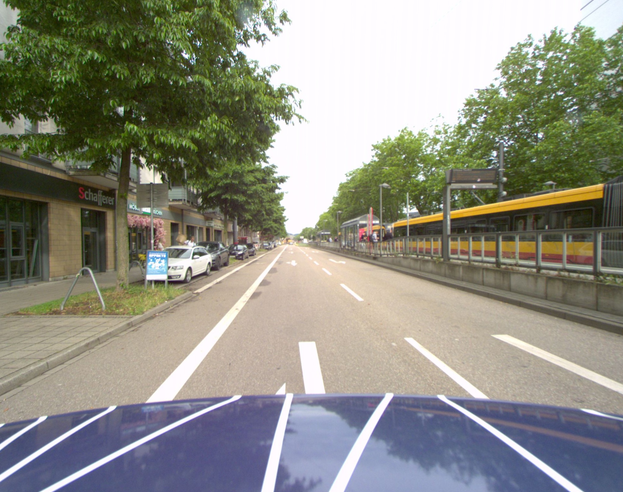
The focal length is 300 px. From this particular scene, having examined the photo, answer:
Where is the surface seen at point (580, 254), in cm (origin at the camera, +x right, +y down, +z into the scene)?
(1023, 33, 1218)

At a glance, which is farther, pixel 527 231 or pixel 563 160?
pixel 563 160

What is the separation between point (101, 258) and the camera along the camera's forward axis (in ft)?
44.5

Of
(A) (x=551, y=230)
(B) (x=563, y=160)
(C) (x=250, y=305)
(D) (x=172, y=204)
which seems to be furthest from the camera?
(B) (x=563, y=160)

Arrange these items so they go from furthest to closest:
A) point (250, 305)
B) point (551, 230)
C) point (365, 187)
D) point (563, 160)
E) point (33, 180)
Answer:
point (365, 187) → point (563, 160) → point (551, 230) → point (33, 180) → point (250, 305)

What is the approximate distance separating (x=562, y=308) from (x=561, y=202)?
9.23 meters

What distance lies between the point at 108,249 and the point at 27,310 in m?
7.87

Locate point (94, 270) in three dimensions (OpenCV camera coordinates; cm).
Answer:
(-1121, 127, 1433)

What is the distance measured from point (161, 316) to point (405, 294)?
268 inches

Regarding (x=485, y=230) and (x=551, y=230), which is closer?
(x=551, y=230)

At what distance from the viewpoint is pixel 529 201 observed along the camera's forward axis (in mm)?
14687

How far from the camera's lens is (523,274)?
24.9 ft

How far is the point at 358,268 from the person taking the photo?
16.8 metres

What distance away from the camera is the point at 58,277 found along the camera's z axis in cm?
1063

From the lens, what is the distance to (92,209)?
12605mm

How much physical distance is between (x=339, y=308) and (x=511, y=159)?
109 feet

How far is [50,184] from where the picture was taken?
1000cm

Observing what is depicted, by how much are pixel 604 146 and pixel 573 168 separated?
2491 millimetres

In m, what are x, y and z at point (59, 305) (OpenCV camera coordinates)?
(-6.51, 1.54, 7.11)

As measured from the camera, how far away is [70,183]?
11353 mm

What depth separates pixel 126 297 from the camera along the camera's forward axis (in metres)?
7.42

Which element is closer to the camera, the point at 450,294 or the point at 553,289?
the point at 553,289

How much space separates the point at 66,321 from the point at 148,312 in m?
1.56
